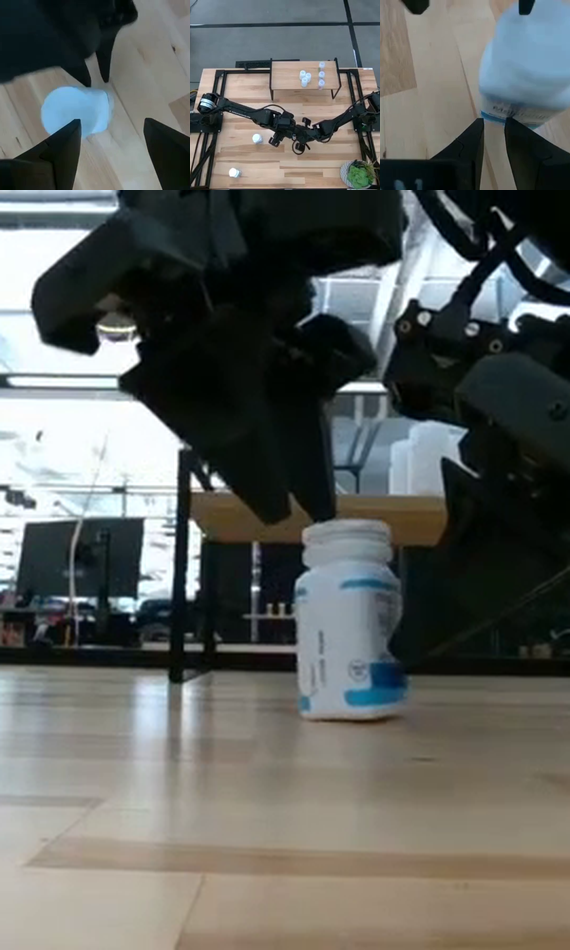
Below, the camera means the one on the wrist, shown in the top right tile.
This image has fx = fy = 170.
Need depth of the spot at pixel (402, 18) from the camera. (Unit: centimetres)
18.0 cm
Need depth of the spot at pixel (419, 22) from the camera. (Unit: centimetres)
17.7 cm
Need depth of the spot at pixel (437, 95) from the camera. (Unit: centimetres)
14.9 cm
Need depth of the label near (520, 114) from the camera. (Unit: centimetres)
10.2 cm
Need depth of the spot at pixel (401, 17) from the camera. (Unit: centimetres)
18.0 cm
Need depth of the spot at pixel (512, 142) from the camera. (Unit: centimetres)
8.4 cm
